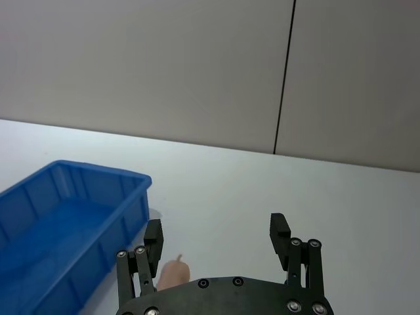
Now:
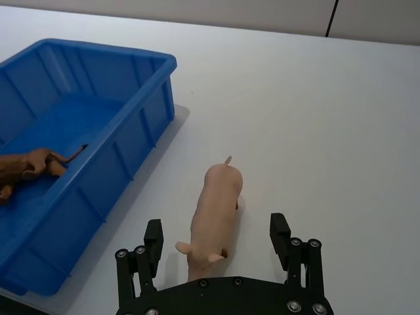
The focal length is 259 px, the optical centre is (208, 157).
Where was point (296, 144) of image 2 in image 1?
[240, 242]
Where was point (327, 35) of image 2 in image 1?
[274, 153]
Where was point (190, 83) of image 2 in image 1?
[165, 191]
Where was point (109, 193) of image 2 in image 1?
[90, 283]
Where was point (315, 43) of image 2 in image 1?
[264, 158]
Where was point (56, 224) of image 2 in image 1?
[48, 306]
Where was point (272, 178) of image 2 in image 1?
[219, 270]
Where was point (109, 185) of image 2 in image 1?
[91, 276]
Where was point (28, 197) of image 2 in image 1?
[22, 288]
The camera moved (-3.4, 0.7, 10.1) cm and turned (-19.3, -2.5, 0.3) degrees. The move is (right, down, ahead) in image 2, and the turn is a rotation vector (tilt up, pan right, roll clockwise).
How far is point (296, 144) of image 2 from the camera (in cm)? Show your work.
In image 1: (240, 242)
Lens distortion: small
Without the rotation = (240, 242) rotated by (19.3, 2.5, -0.3) degrees = (250, 152)
Shift in x = 250 - 296 = -46 px
Pixels from centre = 250 - 208 = 42 px
Depth = (focal length * move right - pixels from centre * move ahead) / shift = (259 * (-3.4) - 42 * 10.1) / (-46) = (-880.6 - 424.2) / (-46) = -1304.8 / (-46) = 28.4 cm
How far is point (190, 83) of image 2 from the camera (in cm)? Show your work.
In image 1: (165, 191)
Lens distortion: small
Without the rotation = (165, 191) rotated by (19.3, 2.5, -0.3) degrees = (176, 103)
Shift in y = 103 - 83 = 20 px
Pixels from centre = 103 - 157 = -54 px
Depth = (focal length * move down - pixels from centre * move ahead) / shift = (259 * 0.7 - (-54) * 10.1) / 20 = (181.3 - (-545.4)) / 20 = 726.7 / 20 = 36.3 cm
